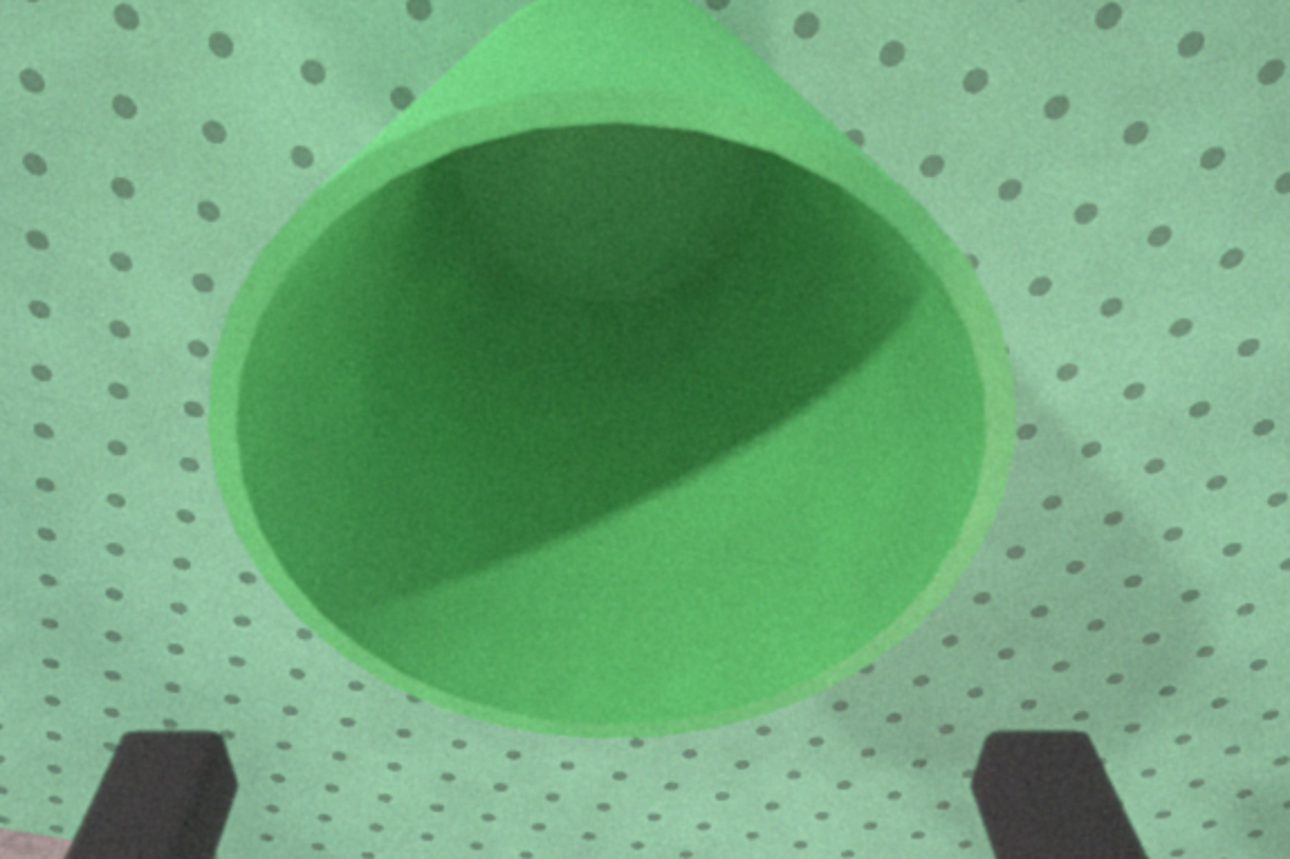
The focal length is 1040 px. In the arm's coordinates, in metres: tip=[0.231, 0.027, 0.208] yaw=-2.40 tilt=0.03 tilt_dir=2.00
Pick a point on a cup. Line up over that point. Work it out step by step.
Cup: pixel (611, 386)
Where the gripper would land: (608, 198)
Error right in the image ≈ 0.001 m
Error up in the image ≈ -0.025 m
Image right, in the arm's axes = (cos(yaw), sin(yaw)) = (cos(-2.40), sin(-2.40)) = (-0.737, -0.675)
Image up, in the arm's axes = (-sin(yaw), cos(yaw)) = (0.675, -0.737)
Move = error right · image right + error up · image up = 0.001 · (-0.737, -0.675) + (-0.025) · (0.675, -0.737) = (-0.018, 0.018) m
Target = tip + move = (0.231, 0.027) + (-0.018, 0.018) = (0.213, 0.045) m
Distance to move = √((-0.018)² + 0.018²) = 0.025 m
Lined up already (within 0.02 m)? 0.025 ≥ 0.02, so no
